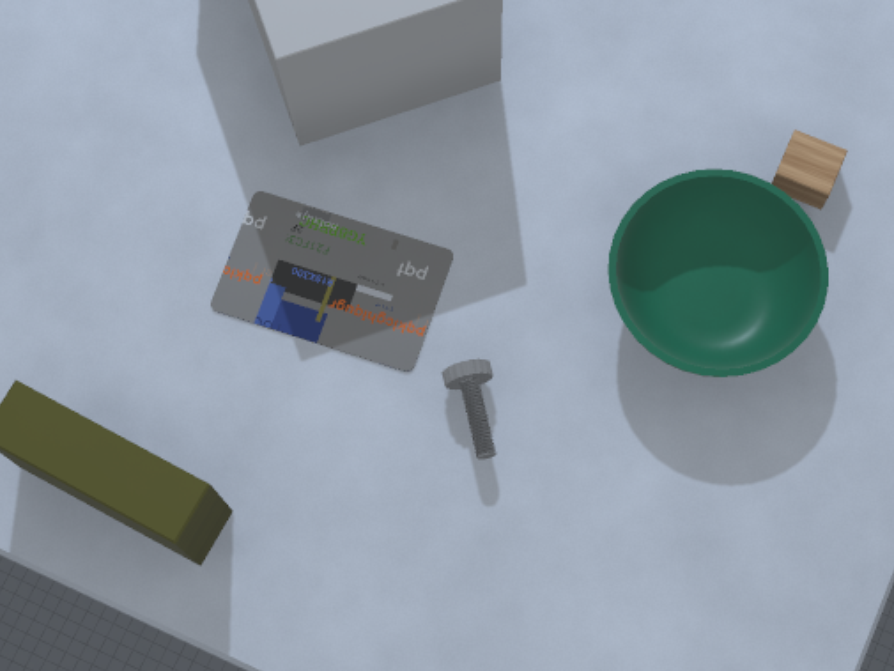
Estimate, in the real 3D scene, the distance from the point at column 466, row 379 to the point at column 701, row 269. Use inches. 4
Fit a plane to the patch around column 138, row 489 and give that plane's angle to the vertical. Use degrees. 90
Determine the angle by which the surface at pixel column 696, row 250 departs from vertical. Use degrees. 88
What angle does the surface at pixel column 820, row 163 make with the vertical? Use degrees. 90
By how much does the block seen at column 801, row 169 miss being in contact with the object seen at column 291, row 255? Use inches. 5
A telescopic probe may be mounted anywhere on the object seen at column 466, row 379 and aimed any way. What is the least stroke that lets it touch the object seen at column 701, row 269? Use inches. 2
